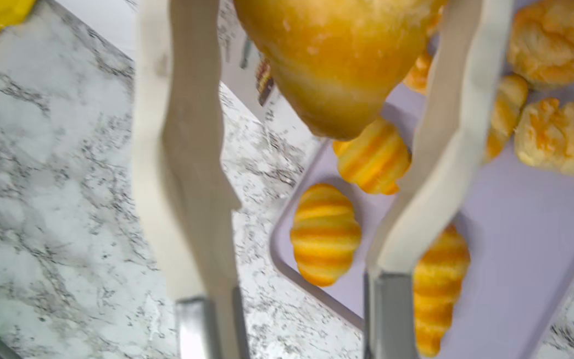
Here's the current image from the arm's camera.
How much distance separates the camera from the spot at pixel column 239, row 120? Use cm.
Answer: 42.0 cm
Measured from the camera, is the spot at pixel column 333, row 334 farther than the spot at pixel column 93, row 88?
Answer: No
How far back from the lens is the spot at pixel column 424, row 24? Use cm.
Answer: 8.2 cm
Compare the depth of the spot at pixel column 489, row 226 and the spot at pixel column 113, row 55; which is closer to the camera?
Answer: The spot at pixel column 489, row 226
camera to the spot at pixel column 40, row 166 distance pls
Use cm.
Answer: 46.3 cm
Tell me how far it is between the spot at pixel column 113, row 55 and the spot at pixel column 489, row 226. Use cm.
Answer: 46.0 cm
